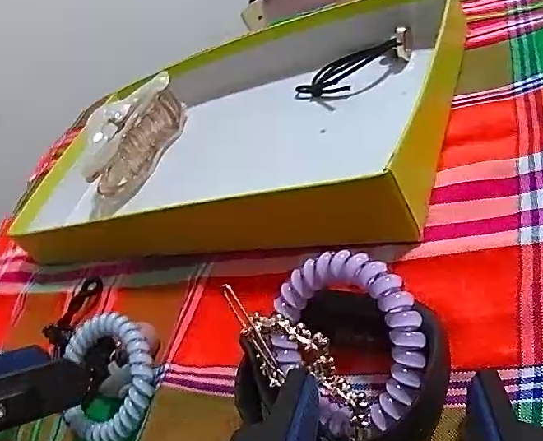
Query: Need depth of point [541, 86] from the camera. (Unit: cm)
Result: ~18.7cm.
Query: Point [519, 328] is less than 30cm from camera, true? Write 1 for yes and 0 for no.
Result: 1
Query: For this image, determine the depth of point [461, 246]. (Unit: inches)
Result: ~6.2in.
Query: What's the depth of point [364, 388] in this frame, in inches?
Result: ~5.5in.
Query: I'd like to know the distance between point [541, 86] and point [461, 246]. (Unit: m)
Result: ~0.089m.
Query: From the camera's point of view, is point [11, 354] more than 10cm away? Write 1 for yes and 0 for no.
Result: 1
